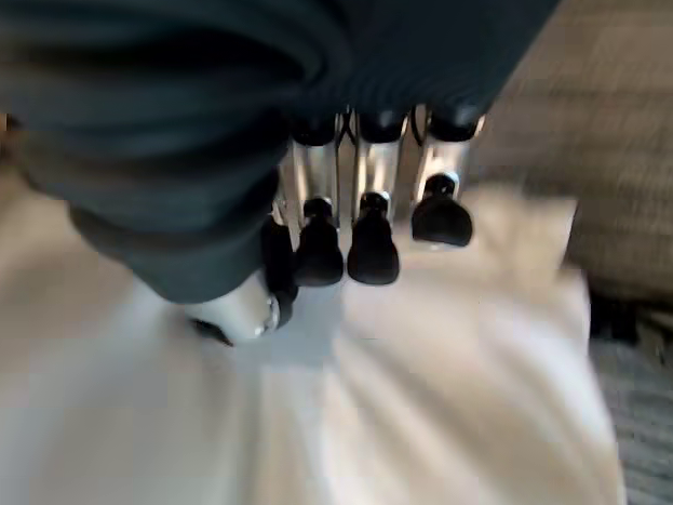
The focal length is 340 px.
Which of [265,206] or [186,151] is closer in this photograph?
[186,151]

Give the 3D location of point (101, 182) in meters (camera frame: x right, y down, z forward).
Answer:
(-0.071, -0.021, 0.101)

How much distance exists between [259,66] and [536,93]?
1.997 ft

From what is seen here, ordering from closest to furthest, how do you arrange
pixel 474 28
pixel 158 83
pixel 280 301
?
pixel 158 83, pixel 474 28, pixel 280 301

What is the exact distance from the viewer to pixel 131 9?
7.3cm

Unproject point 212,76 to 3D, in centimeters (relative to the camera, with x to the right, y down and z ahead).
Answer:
(-3.3, -4.6, 9.1)

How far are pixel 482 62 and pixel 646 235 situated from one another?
1.957ft

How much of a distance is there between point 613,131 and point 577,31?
156 millimetres

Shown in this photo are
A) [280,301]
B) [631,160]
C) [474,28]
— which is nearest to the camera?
[474,28]

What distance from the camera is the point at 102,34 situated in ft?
0.24

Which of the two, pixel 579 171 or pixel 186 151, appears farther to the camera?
pixel 579 171

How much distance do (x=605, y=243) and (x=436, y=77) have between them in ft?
1.94

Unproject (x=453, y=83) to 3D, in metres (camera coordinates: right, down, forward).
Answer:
(0.048, -0.069, 0.147)

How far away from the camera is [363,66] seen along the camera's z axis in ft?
0.40

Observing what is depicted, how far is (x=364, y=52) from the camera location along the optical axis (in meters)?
0.11

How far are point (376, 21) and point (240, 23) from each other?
0.04 metres

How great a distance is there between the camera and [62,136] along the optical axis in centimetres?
9.4

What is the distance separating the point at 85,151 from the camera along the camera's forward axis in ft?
0.32

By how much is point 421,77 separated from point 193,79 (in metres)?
0.09

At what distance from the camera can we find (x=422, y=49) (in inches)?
4.65

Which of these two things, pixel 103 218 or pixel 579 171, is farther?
pixel 579 171

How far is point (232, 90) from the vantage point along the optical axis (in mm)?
96

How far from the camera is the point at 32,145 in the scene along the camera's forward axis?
0.10 metres
